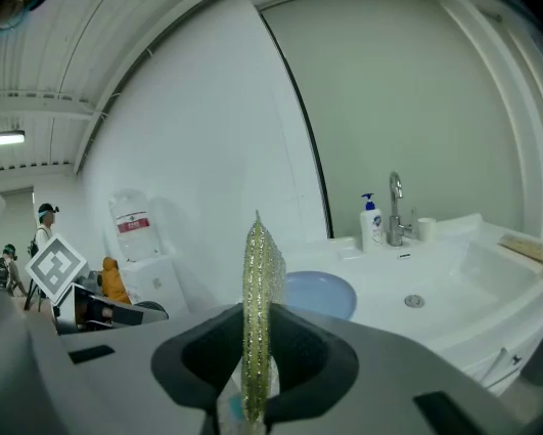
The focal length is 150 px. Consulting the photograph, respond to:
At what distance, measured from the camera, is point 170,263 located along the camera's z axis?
89.2cm

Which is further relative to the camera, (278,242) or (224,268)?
(224,268)

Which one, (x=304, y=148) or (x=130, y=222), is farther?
(x=130, y=222)

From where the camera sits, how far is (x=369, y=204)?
0.486 meters

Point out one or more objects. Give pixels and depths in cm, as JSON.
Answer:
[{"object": "upright scrubber", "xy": [258, 261], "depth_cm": 9.5}]

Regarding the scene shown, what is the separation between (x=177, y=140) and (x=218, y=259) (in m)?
0.758

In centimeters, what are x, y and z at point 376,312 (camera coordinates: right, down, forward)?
(27.5, 23.8, 31.4)

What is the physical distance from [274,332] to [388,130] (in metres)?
0.907

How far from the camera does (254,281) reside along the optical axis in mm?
91

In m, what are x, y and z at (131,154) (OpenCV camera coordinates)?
(-1.182, -0.567, 0.976)

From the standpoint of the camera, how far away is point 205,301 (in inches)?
35.42

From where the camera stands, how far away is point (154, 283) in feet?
2.456

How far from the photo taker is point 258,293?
0.290 feet

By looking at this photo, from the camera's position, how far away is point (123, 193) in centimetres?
73.2

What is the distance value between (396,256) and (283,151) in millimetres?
583

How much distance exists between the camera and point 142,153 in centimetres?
91.8

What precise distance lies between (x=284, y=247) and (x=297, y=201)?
0.688 feet

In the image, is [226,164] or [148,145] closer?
[226,164]
